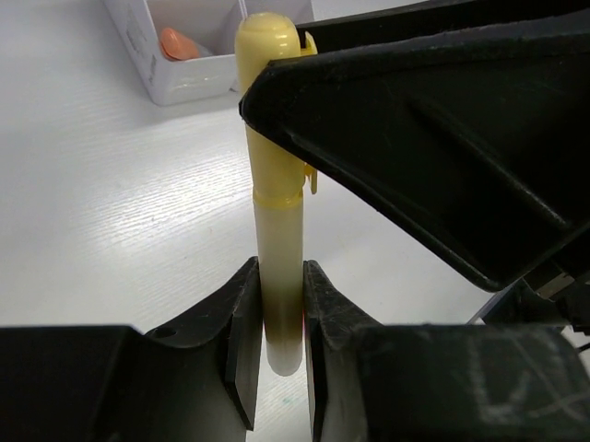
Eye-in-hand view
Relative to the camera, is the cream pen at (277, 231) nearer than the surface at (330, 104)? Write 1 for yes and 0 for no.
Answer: 0
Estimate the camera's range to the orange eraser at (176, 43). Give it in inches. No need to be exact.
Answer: It's about 12 in away.
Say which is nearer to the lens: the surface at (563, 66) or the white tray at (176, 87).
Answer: The surface at (563, 66) is closer to the camera.
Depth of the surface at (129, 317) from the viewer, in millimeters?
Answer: 303 mm or so.
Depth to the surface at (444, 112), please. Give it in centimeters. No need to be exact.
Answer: About 8 cm.
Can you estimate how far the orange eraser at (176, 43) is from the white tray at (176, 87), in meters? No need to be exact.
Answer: Somewhere around 0.06 m.
